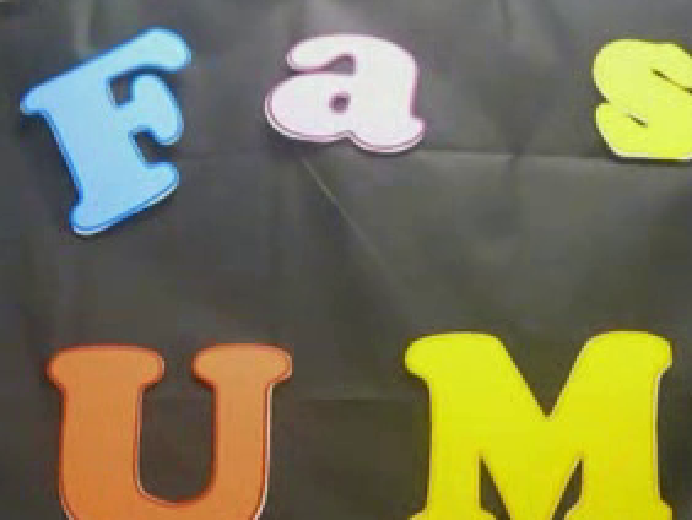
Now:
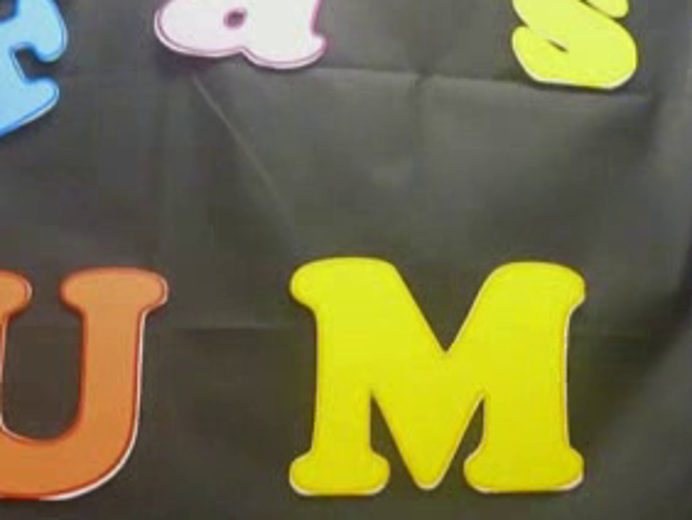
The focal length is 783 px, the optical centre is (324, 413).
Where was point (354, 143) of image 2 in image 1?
[456, 222]
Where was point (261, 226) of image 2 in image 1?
[375, 303]
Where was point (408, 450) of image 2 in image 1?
[514, 506]
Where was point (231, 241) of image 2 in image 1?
[348, 317]
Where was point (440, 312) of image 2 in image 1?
[541, 380]
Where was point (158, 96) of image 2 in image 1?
[271, 179]
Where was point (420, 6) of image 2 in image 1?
[509, 85]
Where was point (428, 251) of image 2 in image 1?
[529, 324]
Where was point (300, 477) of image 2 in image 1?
out of view
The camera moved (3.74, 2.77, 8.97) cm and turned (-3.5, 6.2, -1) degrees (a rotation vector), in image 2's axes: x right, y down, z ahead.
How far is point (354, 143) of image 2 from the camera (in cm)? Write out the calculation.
Match in image 1: (456, 222)
Lens distortion: too large to triangulate
Estimated depth ≈ 89.6 cm
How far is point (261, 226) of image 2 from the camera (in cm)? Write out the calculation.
Match in image 1: (375, 303)
Lens distortion: too large to triangulate
Estimated depth ≈ 88.6 cm
